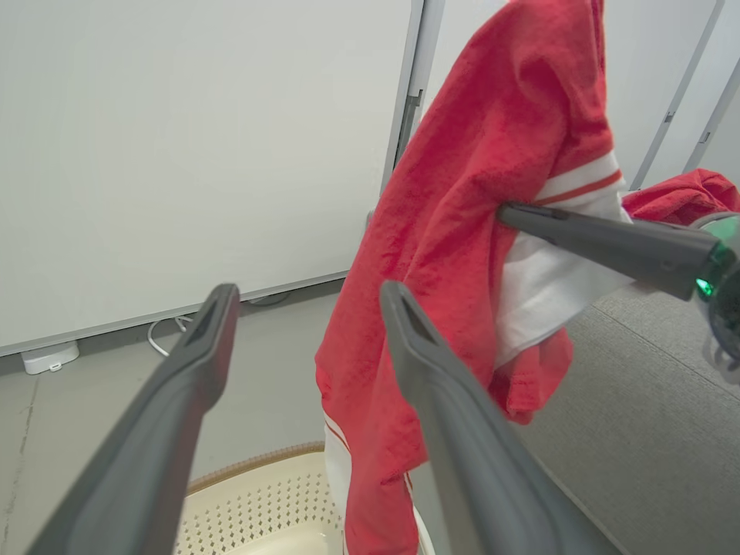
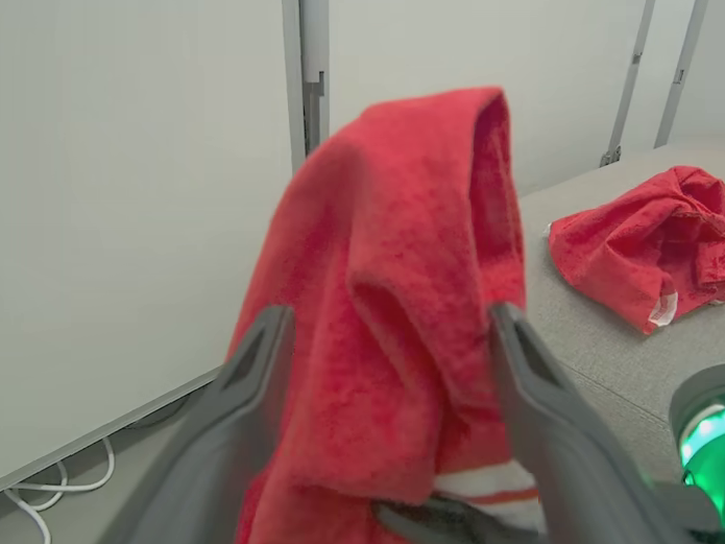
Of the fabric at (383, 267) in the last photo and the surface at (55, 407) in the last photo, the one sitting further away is the surface at (55, 407) in the last photo.
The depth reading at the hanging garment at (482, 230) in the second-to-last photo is 18.2 cm.
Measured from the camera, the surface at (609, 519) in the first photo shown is 44.8 cm away.
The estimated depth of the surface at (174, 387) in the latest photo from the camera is 77.9 cm.
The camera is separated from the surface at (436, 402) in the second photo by 10.8 cm.
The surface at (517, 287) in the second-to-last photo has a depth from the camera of 18.5 cm.
